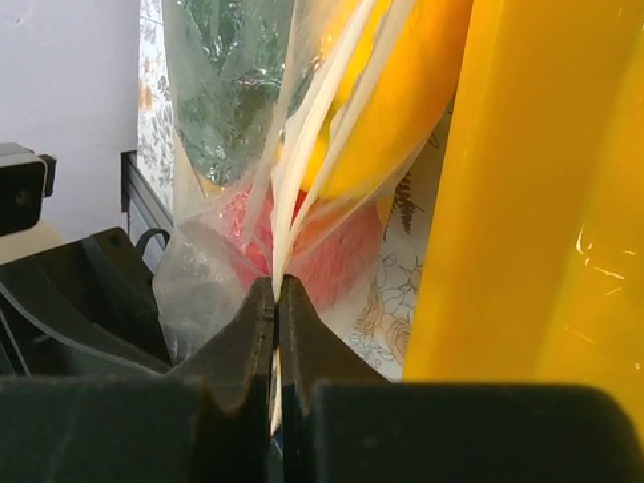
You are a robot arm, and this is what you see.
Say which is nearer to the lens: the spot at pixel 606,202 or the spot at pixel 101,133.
the spot at pixel 606,202

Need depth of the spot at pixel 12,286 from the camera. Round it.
about 0.22 meters

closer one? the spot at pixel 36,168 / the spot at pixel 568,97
the spot at pixel 568,97

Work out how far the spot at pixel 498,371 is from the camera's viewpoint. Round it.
about 0.20 meters

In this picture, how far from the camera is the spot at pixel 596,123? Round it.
about 0.17 meters

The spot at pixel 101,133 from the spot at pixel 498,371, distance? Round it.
about 0.62 meters

